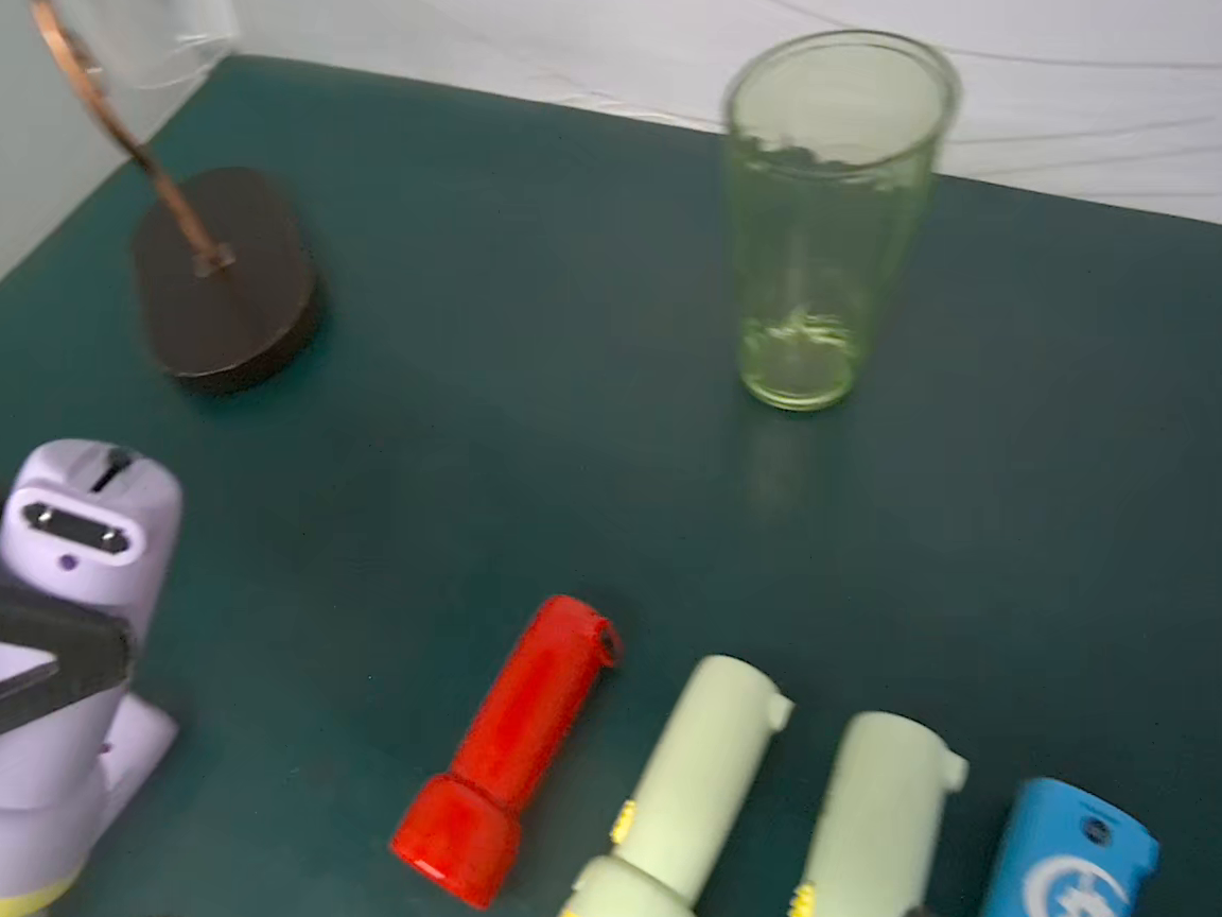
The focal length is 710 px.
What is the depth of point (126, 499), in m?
0.17
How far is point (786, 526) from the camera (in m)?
0.35
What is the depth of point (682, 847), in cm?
25.7
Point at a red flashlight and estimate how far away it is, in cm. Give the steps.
Location: (456, 837)
Opposite edges: (435, 881), (595, 611)
Apparent size = √((595 − 435)² + (881 − 611)²) = 314 px
True size ≈ 11.9 cm
Distance = focal length × true size ÷ apparent size = 710 × 11.9 ÷ 314 = 26.9 cm
